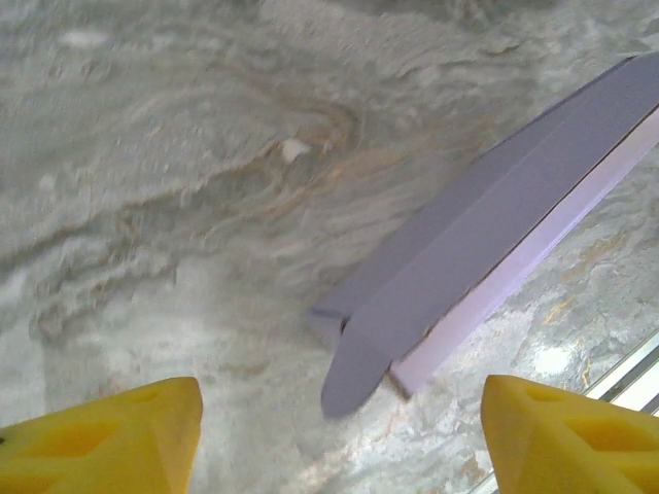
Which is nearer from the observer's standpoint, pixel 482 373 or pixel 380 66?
pixel 482 373

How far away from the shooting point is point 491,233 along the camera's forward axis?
175 mm

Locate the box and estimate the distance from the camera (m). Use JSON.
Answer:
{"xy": [494, 227], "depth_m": 0.176}

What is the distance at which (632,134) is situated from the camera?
0.19 m

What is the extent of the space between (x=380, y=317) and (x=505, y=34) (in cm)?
32.0

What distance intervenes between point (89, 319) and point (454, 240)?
9.96 inches

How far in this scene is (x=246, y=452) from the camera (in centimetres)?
28.4

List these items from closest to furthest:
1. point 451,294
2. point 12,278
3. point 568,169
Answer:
point 451,294
point 568,169
point 12,278

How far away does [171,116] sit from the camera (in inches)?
12.06

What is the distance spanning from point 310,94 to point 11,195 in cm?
23.0

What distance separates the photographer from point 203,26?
31.9 cm

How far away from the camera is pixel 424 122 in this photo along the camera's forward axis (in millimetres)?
335

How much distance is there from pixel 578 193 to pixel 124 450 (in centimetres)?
19.0

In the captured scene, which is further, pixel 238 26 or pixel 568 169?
pixel 238 26

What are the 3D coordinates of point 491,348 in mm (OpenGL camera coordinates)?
(124, -80, -318)

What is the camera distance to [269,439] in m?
0.29

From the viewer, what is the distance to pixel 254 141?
0.31 m

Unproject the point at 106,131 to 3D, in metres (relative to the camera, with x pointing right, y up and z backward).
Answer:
(-0.170, 0.087, -0.298)
